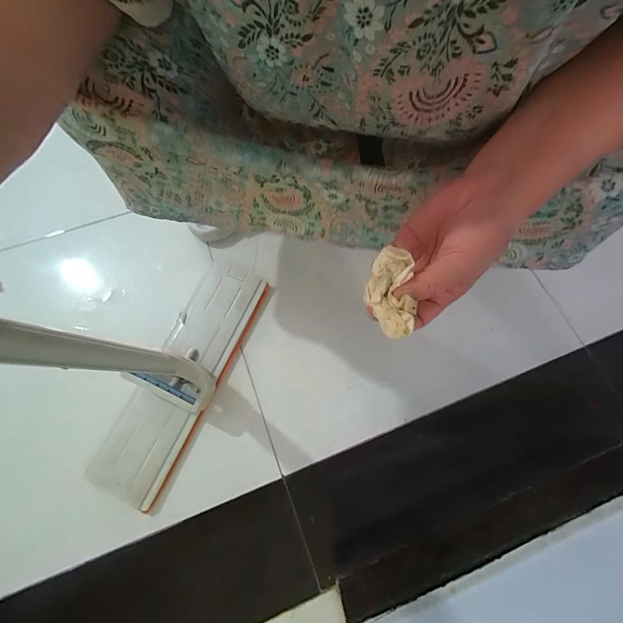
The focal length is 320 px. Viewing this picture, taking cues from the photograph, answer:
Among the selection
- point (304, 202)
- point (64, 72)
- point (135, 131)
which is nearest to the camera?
point (64, 72)

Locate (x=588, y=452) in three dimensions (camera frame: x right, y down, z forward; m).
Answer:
(0.465, 0.236, 0.534)

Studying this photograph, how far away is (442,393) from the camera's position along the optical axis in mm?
562

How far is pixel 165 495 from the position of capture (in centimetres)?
50.2

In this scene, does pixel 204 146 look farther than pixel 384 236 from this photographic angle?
No

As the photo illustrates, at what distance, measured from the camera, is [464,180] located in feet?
0.773

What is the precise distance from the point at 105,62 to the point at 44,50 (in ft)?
0.184

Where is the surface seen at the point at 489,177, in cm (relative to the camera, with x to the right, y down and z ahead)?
(12.6, -9.5, 22.6)

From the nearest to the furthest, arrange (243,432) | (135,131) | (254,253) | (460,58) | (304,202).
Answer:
(460,58) < (135,131) < (304,202) < (243,432) < (254,253)

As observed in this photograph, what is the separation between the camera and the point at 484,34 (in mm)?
196

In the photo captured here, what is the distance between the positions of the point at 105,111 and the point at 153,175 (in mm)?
90

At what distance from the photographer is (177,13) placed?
0.944ft

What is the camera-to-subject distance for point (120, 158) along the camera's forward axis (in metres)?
0.336

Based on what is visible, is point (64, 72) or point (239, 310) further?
point (239, 310)

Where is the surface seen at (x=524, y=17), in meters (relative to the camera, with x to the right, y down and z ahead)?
(0.119, -0.164, 0.178)

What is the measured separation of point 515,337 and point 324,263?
39.3 cm

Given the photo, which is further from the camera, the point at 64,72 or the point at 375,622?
the point at 375,622

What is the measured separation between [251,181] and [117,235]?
0.486m

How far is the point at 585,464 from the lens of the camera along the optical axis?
20.20 inches

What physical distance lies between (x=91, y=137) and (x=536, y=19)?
1.176 feet

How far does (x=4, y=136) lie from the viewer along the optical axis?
0.210 m

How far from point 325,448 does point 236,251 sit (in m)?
0.407

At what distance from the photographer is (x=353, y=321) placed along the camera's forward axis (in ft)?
2.037
